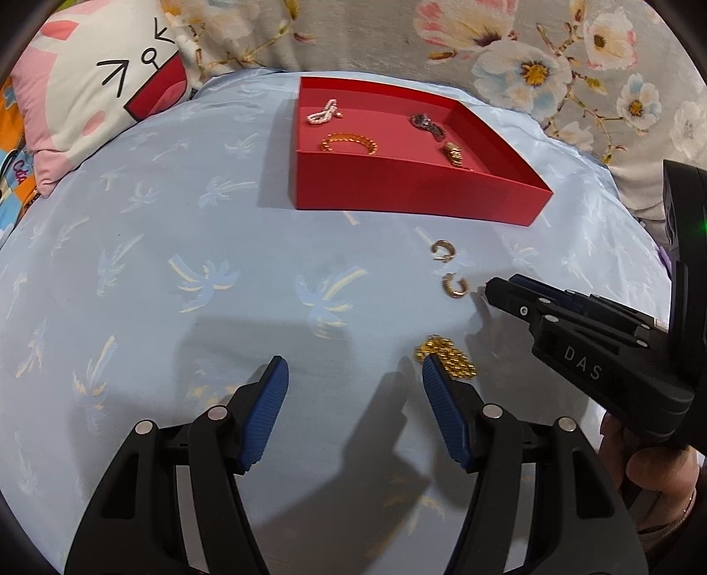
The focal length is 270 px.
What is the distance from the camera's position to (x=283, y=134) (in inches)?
10.45

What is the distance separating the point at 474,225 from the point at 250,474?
24.5cm

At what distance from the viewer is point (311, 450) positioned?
10.7cm

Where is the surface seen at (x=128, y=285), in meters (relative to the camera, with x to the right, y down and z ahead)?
(-0.147, -0.001, 0.132)

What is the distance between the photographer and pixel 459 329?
0.157 meters

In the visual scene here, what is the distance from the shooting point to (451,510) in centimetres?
9.5

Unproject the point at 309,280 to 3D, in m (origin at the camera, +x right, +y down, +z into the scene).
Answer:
(-0.026, -0.004, 0.160)

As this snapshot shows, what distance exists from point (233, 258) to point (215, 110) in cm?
28.6

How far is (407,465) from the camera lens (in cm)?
10.8

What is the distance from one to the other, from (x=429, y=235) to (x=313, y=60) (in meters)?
0.450

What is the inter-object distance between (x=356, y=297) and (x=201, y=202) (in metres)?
0.145

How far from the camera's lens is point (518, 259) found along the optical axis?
0.686 ft

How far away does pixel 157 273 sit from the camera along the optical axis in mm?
142

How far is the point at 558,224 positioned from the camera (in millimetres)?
266

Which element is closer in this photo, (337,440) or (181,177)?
(337,440)

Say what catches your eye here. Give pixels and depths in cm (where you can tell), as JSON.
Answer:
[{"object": "red tray", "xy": [415, 188], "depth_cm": 19.0}, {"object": "gold chain", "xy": [446, 362]}]

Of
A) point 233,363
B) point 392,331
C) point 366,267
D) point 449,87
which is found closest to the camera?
point 233,363

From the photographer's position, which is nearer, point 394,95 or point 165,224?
point 165,224
